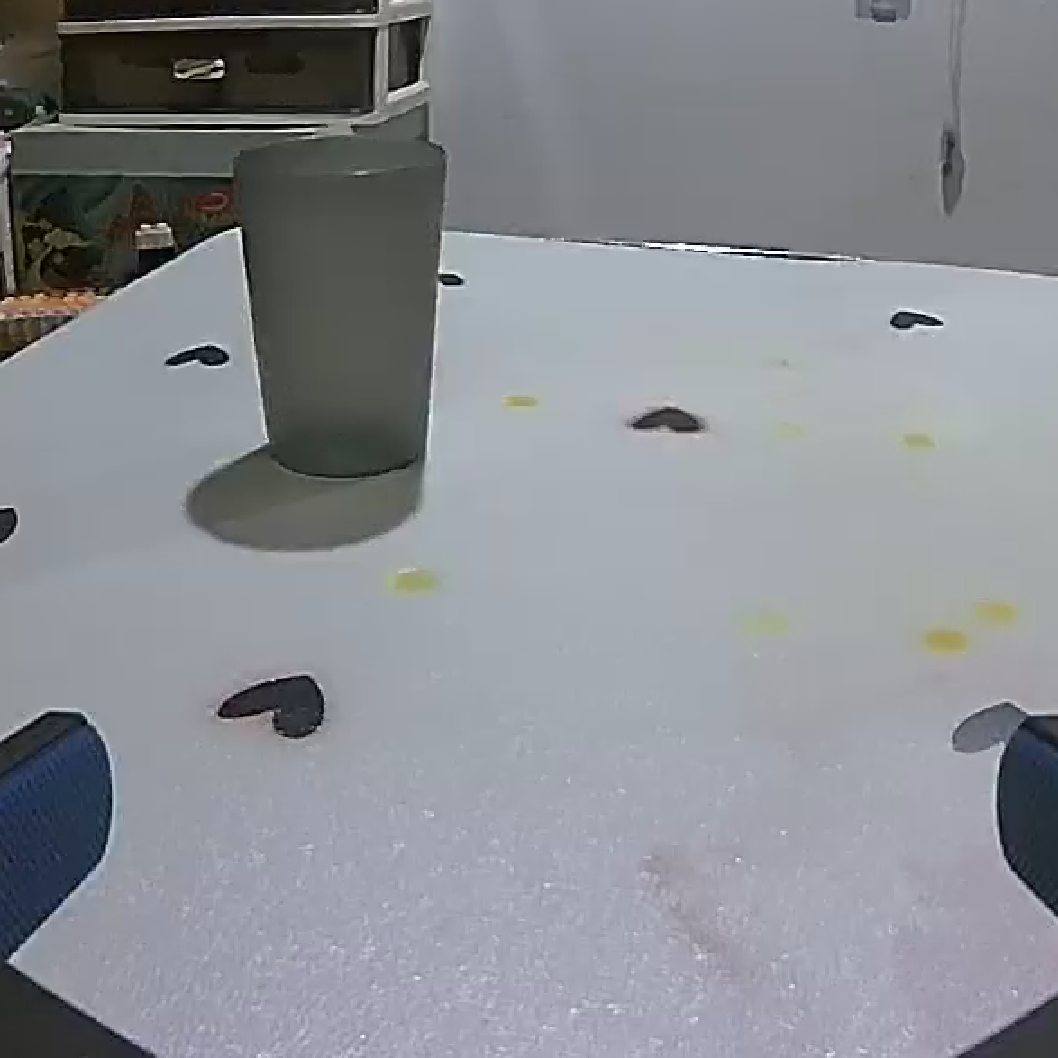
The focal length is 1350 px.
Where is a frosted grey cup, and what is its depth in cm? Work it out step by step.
Pixel: (332, 215)
Opposite edges: (249, 307), (435, 307)
Size in the image = 435 - 249 = 186 px
Physical size ≈ 6.5 cm
Distance = focal length * physical size / size in the image = 1350 * 6.5 / 186 = 47.2 cm
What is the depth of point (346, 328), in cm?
45.8
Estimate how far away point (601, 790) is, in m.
0.32
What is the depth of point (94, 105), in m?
1.23
